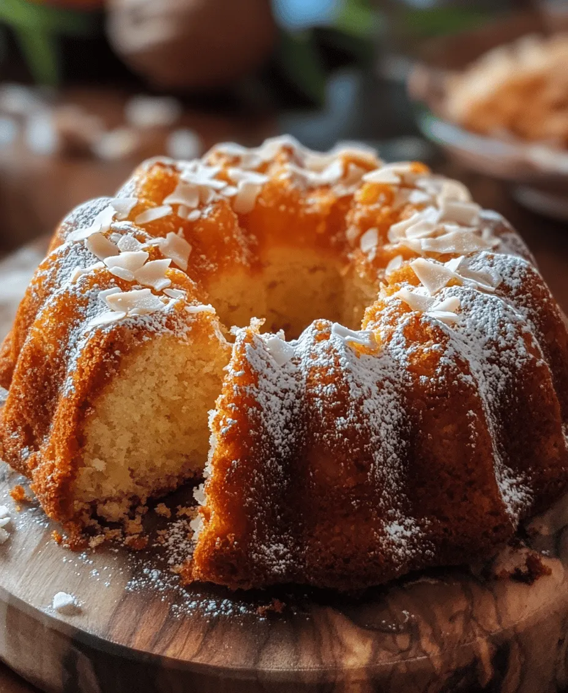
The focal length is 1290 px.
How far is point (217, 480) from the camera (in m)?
0.46
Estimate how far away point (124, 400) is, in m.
0.48
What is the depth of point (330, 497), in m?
0.46
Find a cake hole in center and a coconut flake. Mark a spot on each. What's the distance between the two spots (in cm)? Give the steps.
Cake hole in center: at (288, 293), depth: about 57.3 cm
Coconut flake: at (135, 301), depth: about 49.2 cm
Difference across the image: about 5.9 cm
Depth difference = 57.3 - 49.2 = 8.1 cm
Distance = sqrt(difference across the image^2 + depth difference^2) = sqrt(5.9^2 + 8.1^2) = 10.0 cm
